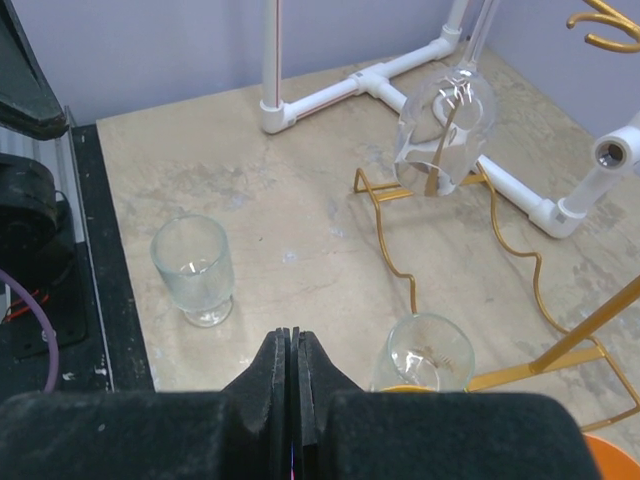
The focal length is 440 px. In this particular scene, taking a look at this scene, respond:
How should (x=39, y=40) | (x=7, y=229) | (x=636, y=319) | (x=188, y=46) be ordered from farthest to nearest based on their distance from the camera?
(x=188, y=46), (x=39, y=40), (x=636, y=319), (x=7, y=229)

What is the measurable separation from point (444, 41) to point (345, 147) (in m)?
0.31

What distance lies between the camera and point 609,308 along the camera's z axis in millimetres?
306

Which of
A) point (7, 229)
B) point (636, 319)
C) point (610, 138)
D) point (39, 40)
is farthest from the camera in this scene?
point (39, 40)

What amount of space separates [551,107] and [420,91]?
510 mm

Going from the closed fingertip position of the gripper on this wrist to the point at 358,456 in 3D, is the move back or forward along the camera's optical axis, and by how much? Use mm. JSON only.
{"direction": "back", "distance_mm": 115}

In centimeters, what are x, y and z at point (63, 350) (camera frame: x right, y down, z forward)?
(-26.0, 11.2, 42.3)

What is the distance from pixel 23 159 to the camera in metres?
0.39

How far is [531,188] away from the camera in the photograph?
611 mm

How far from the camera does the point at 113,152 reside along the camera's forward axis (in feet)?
1.96

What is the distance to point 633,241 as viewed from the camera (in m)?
0.56

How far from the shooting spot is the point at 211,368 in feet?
1.41

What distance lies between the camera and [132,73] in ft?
2.09

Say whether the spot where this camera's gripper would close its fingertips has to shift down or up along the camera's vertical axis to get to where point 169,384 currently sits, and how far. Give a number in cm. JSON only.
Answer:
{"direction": "down", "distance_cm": 11.3}

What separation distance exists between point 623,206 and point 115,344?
2.167ft

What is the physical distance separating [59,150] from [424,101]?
1.687 feet

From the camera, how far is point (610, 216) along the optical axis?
23.21 inches

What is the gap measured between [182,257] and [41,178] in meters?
0.15

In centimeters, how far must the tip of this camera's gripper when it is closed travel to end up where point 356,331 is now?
32.7

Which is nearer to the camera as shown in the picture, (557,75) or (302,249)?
(302,249)

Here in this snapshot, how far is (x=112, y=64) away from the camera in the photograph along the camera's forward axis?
61.5 cm

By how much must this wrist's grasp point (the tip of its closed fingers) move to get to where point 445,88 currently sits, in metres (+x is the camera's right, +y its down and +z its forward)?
(0.098, -0.136, 0.168)

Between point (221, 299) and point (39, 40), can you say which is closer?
point (221, 299)

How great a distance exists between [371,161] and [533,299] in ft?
0.90

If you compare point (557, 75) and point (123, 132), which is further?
point (557, 75)

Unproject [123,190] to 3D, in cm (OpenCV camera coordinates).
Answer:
(-25.8, -6.5, 55.6)

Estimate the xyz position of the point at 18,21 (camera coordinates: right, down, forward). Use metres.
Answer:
(-0.140, -0.101, 0.193)
